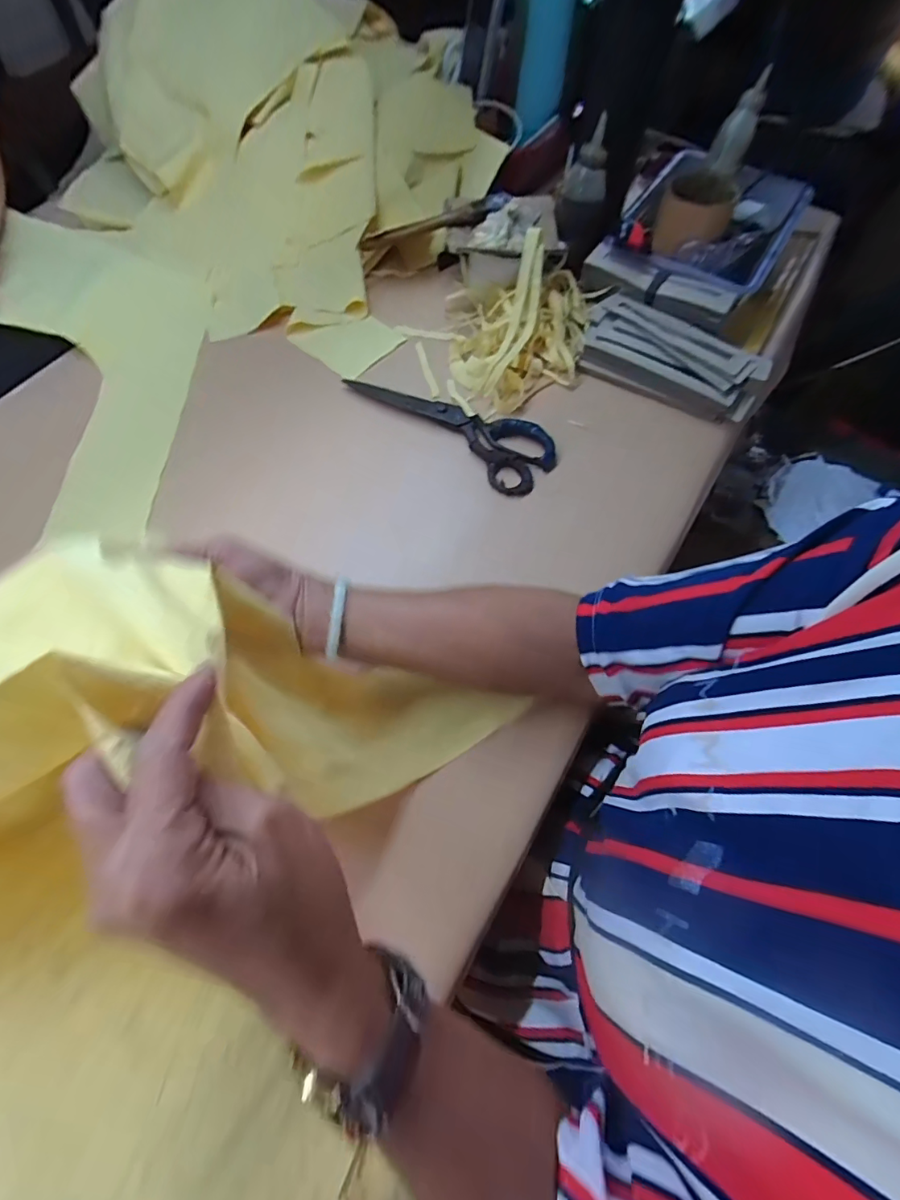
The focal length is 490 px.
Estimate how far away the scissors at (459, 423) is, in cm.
49.4
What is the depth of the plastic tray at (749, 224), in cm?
56.8
